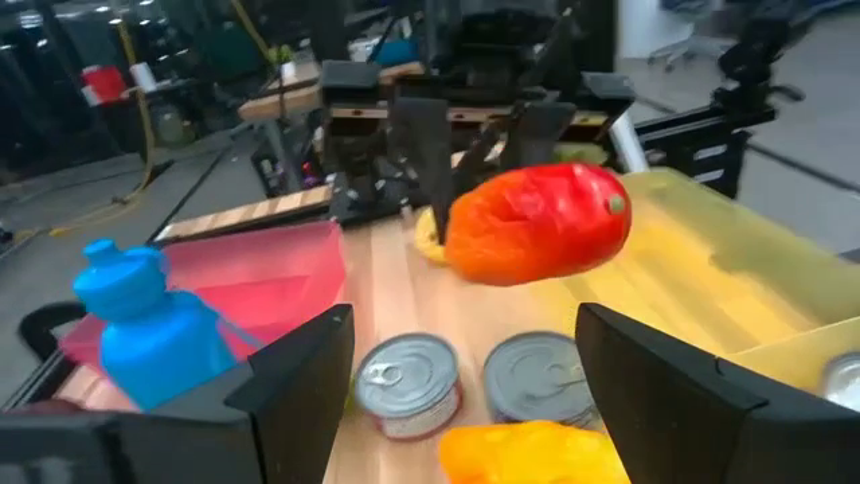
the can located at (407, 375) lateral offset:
Left 3.1 cm
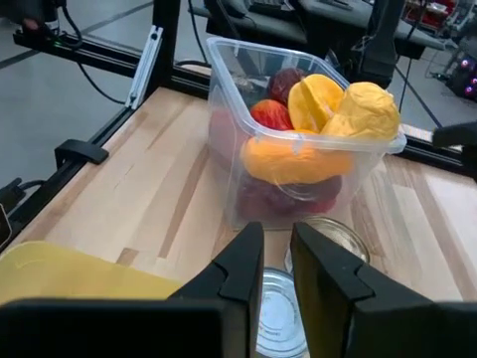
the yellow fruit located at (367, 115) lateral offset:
Right 10.0 cm
